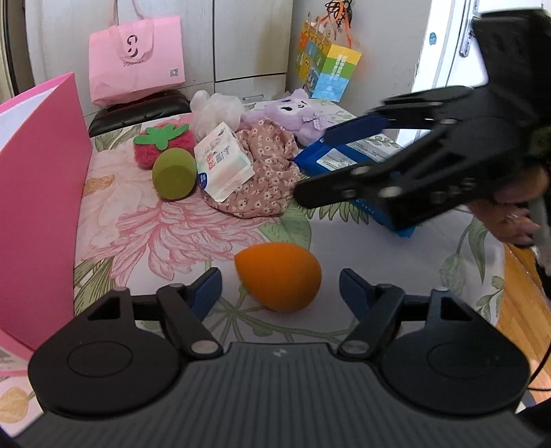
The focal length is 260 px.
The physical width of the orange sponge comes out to 1.9 inches.
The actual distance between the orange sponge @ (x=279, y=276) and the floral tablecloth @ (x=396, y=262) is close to 4.1 inches.
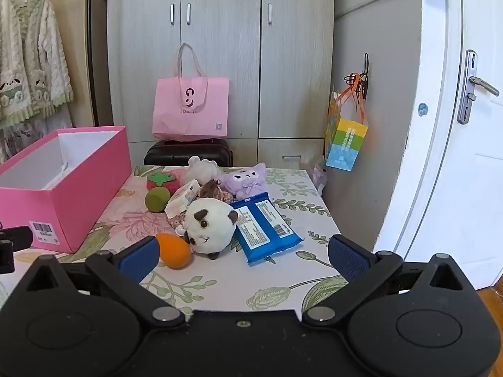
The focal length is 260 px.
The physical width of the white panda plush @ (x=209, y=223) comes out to 2.6 inches.
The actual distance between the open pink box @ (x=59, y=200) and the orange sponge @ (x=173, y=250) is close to 6.8 inches.
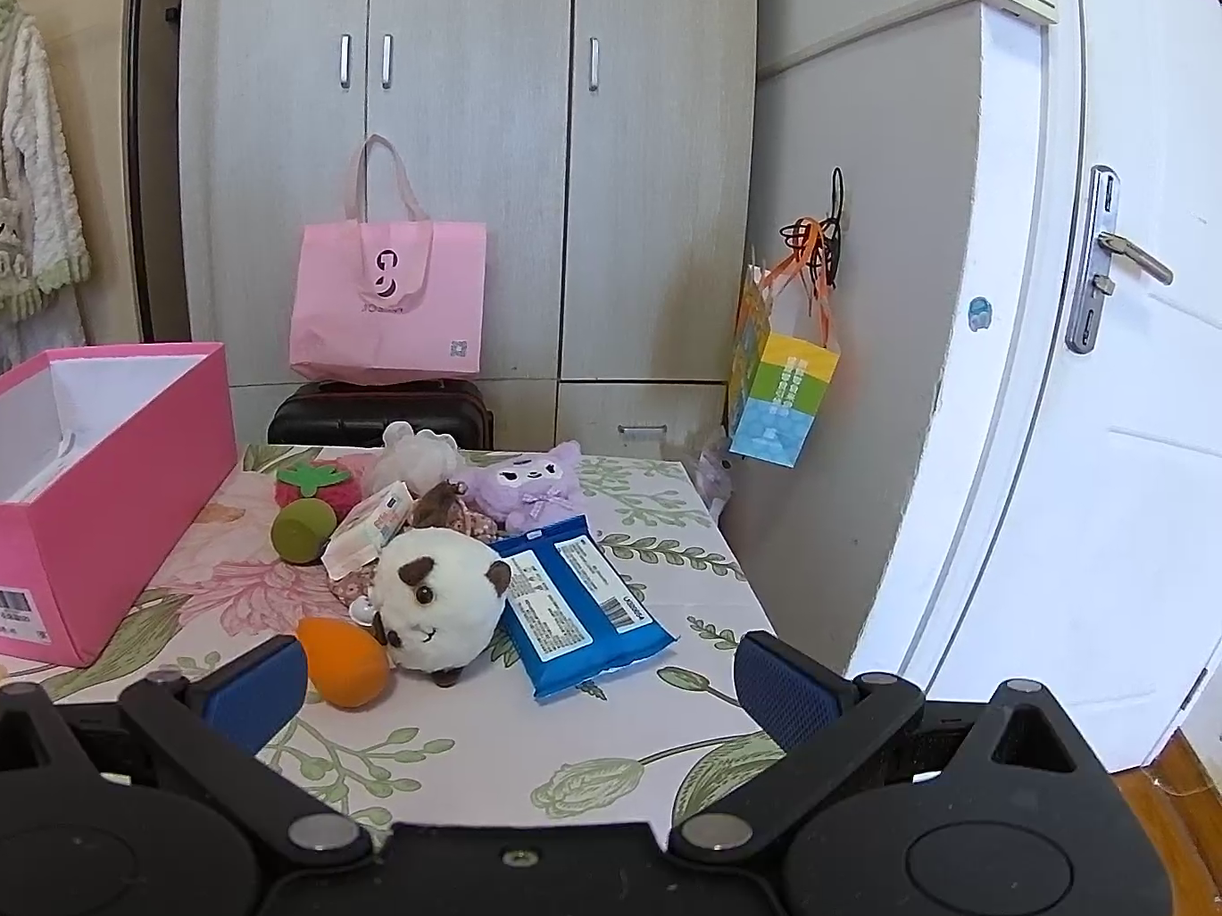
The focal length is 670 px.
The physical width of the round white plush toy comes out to 2.6 inches.
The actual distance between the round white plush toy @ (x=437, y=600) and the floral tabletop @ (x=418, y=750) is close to 2.9 inches.
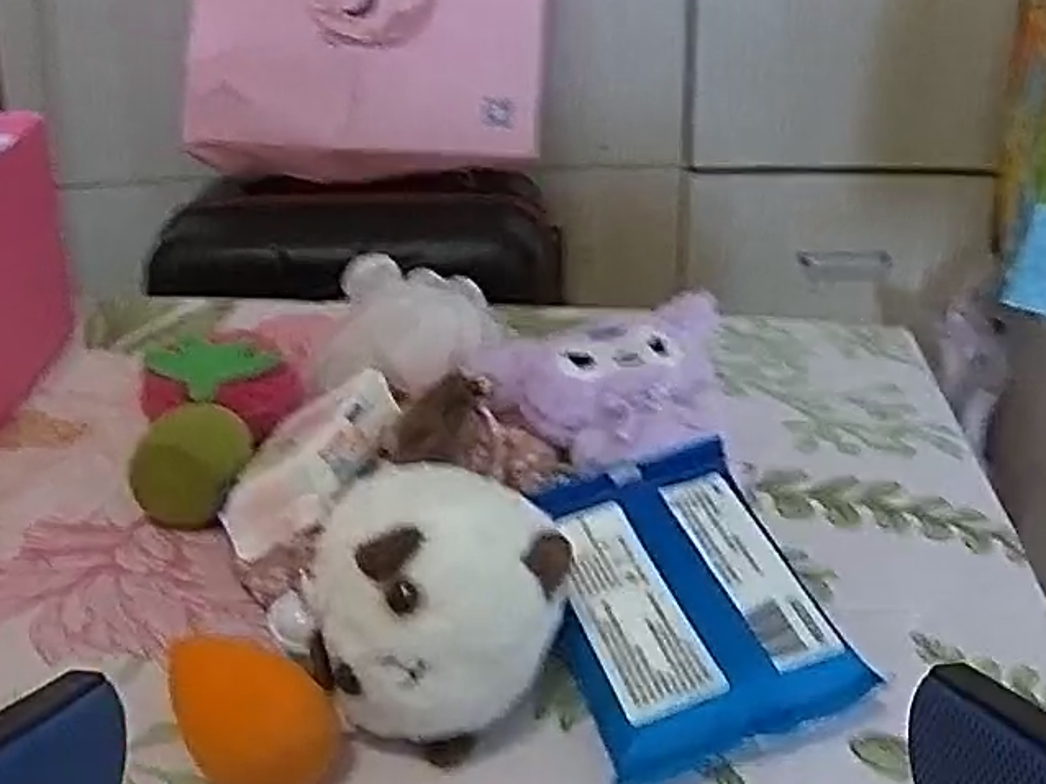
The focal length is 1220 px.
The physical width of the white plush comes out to 2.7 inches.
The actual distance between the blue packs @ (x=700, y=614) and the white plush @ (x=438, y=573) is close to 3.7 inches.
